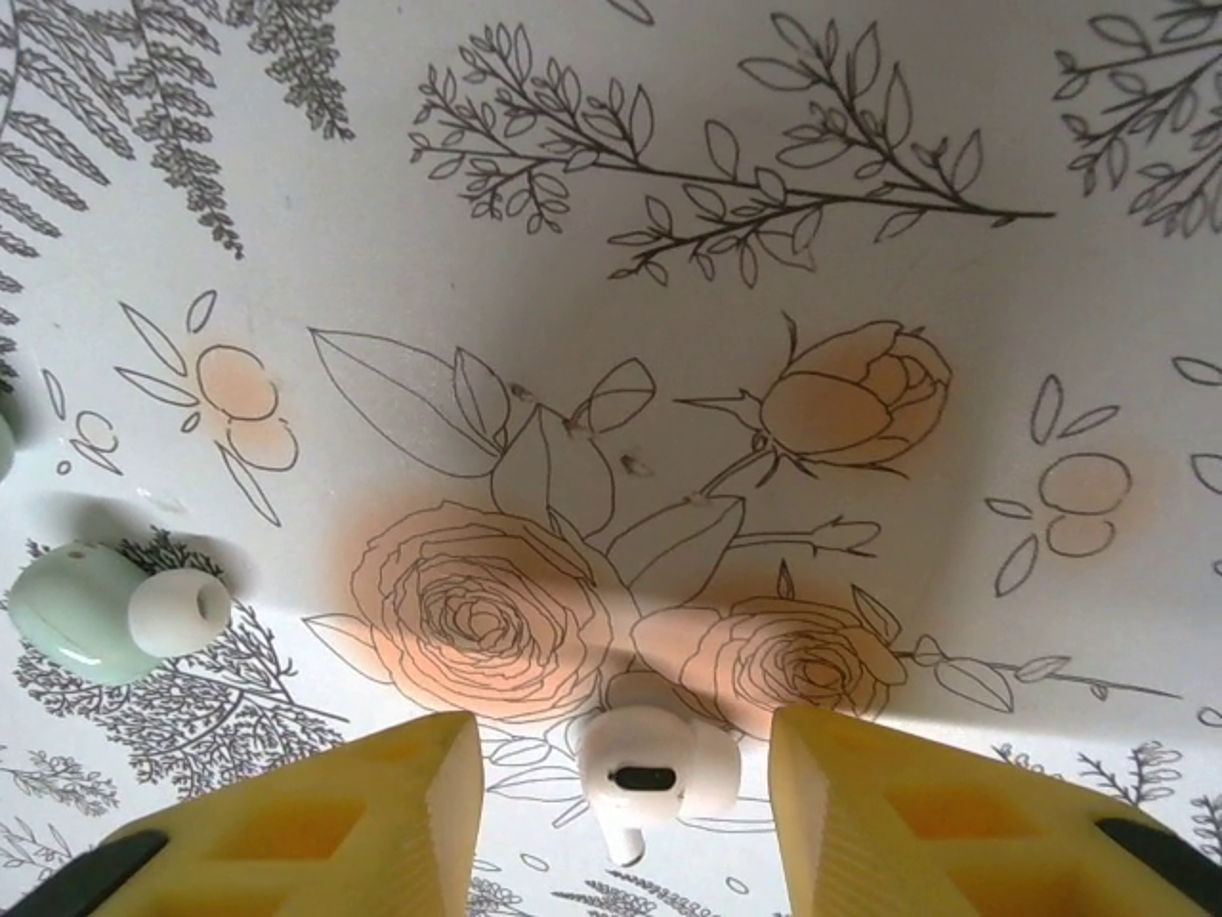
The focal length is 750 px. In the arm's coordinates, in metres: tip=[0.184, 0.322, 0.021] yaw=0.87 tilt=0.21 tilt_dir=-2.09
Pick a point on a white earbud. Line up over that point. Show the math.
White earbud: pixel (657, 759)
Where the gripper would land: (627, 735)
Offset right in the picture ≈ 0.004 m
Offset up in the picture ≈ -0.003 m
Picture right, in the arm's axes = (cos(yaw), sin(yaw)) = (cos(0.87), sin(0.87)) = (0.645, 0.764)
Picture up, in the arm's axes = (-sin(yaw), cos(yaw)) = (-0.764, 0.645)
Move = offset right × picture right + offset up × picture up = 0.004 × (0.645, 0.764) + (-0.003) × (-0.764, 0.645) = (0.005, 0.001) m
New position = tip + move = (0.184, 0.322) + (0.005, 0.001) = (0.189, 0.323) m
Length of the move = √(0.005² + 0.001²) = 0.005 m
Lined up before moving (within 0.02 m)? 0.005 < 0.02, so yes
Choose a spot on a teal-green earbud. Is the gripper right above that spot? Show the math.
Teal-green earbud: pixel (115, 614)
Where the gripper would land: (627, 735)
Offset right in the picture ≈ -0.070 m
Offset up in the picture ≈ 0.012 m
Picture right, in the arm's axes = (cos(yaw), sin(yaw)) = (cos(0.87), sin(0.87)) = (0.645, 0.764)
Picture up, in the arm's axes = (-sin(yaw), cos(yaw)) = (-0.764, 0.645)
Move = offset right × picture right + offset up × picture up = -0.070 × (0.645, 0.764) + 0.012 × (-0.764, 0.645) = (-0.054, -0.046) m
New position = tip + move = (0.184, 0.322) + (-0.054, -0.046) = (0.130, 0.276) m
Length of the move = √((-0.054)² + (-0.046)²) = 0.071 m
Lined up (within 0.02 m)? 0.071 ≥ 0.02, so no
